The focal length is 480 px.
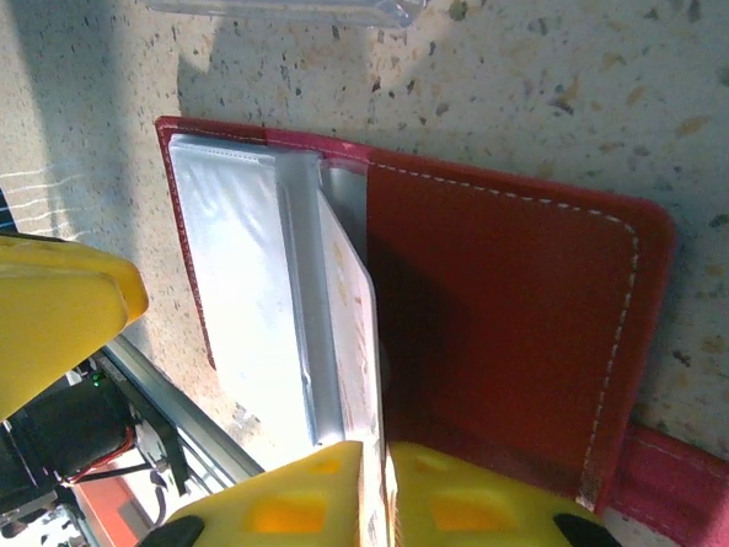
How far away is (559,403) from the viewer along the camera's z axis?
8.7 cm

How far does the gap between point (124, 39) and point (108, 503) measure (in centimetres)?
65.2

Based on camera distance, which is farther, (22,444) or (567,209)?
(22,444)

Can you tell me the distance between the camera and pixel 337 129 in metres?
0.112

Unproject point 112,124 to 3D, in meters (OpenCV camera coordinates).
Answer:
(-0.110, -0.065, 0.211)

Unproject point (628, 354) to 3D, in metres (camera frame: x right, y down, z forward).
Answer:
(0.042, 0.013, 0.075)

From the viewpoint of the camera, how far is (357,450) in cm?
8.4

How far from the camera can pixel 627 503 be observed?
3.45 inches

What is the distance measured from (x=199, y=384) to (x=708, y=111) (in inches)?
9.65

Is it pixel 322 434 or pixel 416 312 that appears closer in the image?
pixel 416 312

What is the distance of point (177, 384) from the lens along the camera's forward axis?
11.20 inches

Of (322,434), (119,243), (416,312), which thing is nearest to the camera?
(416,312)

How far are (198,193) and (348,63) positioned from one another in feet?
0.216

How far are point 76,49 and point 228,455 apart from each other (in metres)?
0.215

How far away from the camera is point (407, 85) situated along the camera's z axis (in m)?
0.094

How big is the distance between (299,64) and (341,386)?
83mm

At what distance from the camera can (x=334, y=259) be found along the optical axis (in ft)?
0.376

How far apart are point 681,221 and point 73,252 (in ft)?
0.481

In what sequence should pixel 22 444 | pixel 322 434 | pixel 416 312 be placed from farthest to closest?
1. pixel 22 444
2. pixel 322 434
3. pixel 416 312

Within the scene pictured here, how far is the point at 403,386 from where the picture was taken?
0.382 ft

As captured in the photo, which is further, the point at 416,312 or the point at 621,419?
the point at 416,312

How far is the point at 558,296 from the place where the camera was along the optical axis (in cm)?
8.0

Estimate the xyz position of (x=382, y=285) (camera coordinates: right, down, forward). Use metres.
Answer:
(0.004, 0.003, 0.109)
